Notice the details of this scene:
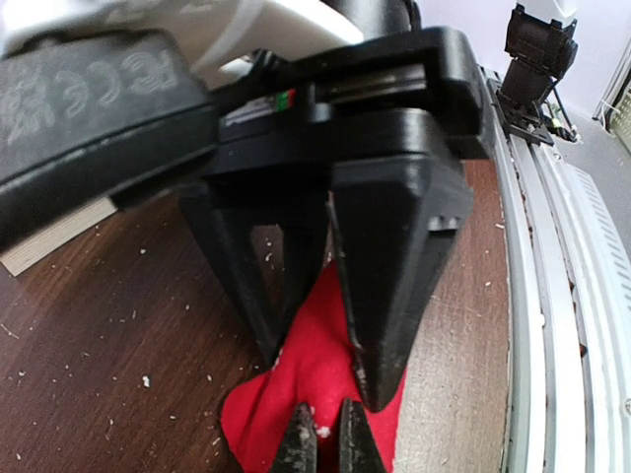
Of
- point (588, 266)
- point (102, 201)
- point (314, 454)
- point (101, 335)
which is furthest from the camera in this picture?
point (588, 266)

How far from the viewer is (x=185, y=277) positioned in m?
0.154

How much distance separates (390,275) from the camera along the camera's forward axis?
0.236 feet

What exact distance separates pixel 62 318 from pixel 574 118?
69.3cm

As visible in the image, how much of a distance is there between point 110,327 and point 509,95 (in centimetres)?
47.2

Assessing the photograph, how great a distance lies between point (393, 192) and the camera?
0.063 meters

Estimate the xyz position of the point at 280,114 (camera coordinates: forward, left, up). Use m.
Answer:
(0.078, 0.011, 0.033)

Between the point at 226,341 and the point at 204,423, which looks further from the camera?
the point at 226,341

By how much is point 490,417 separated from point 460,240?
0.356 ft

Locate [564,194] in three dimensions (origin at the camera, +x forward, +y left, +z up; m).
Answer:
(0.252, -0.223, 0.048)

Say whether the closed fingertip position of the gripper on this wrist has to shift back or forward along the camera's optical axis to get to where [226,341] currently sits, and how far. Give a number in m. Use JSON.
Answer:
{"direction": "forward", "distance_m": 0.042}

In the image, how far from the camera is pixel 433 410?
125 mm

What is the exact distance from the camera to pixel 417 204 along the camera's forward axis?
0.062 metres

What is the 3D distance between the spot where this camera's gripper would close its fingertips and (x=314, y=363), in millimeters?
18

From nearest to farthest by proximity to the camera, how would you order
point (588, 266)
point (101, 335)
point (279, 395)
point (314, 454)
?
1. point (314, 454)
2. point (279, 395)
3. point (101, 335)
4. point (588, 266)

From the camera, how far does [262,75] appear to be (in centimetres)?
8.4

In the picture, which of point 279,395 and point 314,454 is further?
point 279,395

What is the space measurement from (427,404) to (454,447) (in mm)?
23

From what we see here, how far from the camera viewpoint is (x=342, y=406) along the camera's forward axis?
8.6 centimetres

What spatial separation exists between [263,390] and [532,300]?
0.529 ft

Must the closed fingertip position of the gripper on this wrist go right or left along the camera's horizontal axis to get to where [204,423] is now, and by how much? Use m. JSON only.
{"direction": "left", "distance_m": 0.048}

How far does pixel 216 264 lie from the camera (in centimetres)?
10.8

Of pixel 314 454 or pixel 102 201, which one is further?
pixel 102 201

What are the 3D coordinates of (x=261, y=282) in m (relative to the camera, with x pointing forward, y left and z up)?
(0.116, 0.022, -0.013)

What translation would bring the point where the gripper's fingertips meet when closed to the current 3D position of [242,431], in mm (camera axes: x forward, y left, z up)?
(9, 30, -13)

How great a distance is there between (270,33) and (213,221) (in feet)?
0.193

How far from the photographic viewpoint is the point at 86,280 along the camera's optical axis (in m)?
0.142
